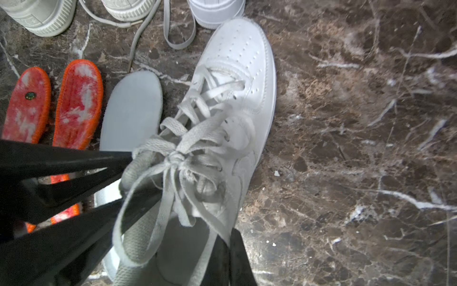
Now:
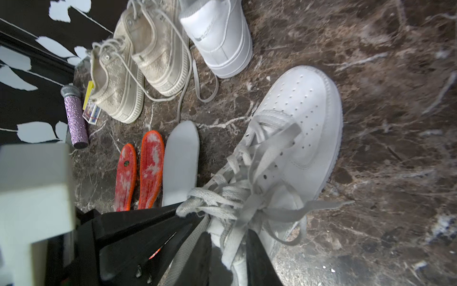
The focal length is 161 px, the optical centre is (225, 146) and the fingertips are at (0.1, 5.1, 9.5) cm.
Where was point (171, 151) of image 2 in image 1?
[120, 104]
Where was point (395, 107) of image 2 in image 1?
[352, 115]
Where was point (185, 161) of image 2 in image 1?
[139, 121]
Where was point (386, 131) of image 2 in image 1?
[341, 133]
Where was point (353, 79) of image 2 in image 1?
[329, 79]
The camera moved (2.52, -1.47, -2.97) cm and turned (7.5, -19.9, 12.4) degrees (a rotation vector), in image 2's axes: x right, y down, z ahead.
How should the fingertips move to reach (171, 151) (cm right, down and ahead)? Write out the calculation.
In image 1: (120, 104)
Lens distortion: small, but non-square pixels can throw off triangulation
Depth by eye: about 29.5 cm
Right of the camera: about -10.0 cm
Down from the camera: about 0.8 cm
From the fingertips = (right, down, depth) - fingertips = (-10.0, 0.8, 29.5) - (0.1, 5.1, 9.5) = (-10.1, -4.3, 20.0) cm
Between the fingers? no
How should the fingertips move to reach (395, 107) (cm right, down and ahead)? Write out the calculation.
In image 1: (352, 115)
Lens distortion: small
Corrected for the turn = (352, 115) rotated by (-7.5, 19.9, -12.4) degrees = (461, 82)
Disparity in x = 461 - 395 = 66 px
Pixels from centre = 461 - 225 = 236 px
Depth = (focal length * move right - pixels from centre * move ahead) / disparity = (161 * 2.52 - 236 * (-2.97)) / 66 = (405.72 - (-700.92)) / 66 = 1106.64 / 66 = 16.8 cm
Right of the camera: about 17.9 cm
Down from the camera: about -3.9 cm
From the fingertips = (right, down, depth) - fingertips = (17.9, -3.9, 16.8) - (0.1, 5.1, 9.5) = (17.8, -9.0, 7.3) cm
Between the fingers? no
